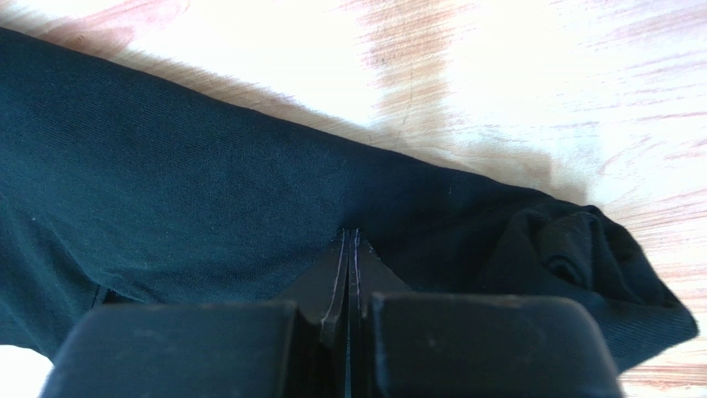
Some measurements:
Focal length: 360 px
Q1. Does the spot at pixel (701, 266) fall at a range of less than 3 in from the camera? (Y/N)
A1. N

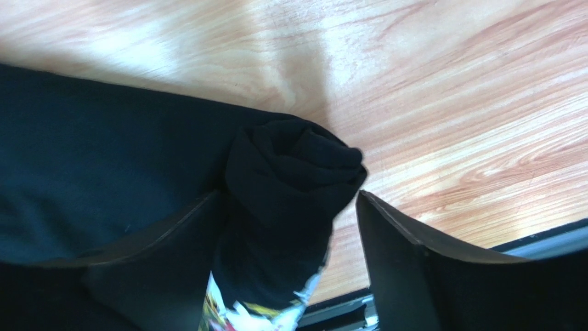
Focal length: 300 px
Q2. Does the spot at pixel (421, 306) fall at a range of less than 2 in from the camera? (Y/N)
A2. N

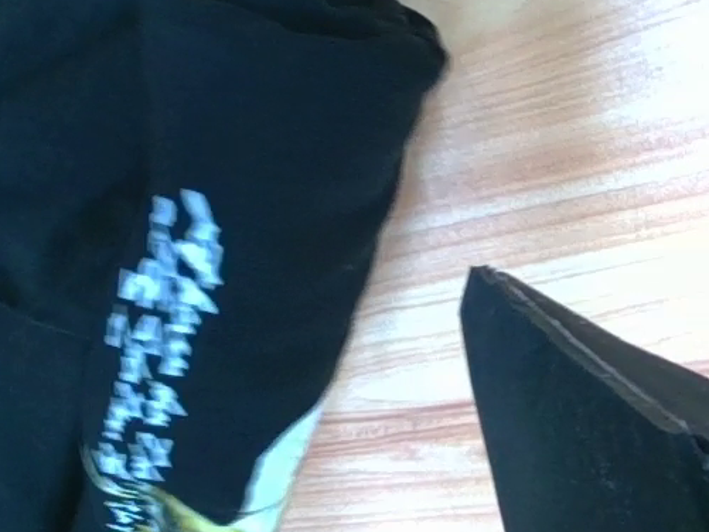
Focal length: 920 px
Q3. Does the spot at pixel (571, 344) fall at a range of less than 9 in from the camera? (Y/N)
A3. Y

